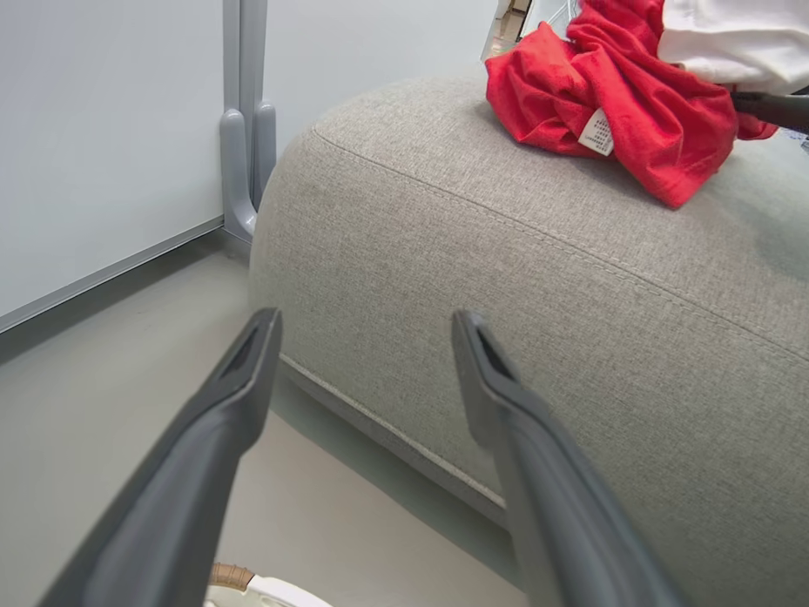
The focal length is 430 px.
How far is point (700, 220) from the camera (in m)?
0.28
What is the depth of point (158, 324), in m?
0.57
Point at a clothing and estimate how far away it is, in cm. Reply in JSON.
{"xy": [677, 124], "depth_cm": 26.3}
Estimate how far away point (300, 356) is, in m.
0.41
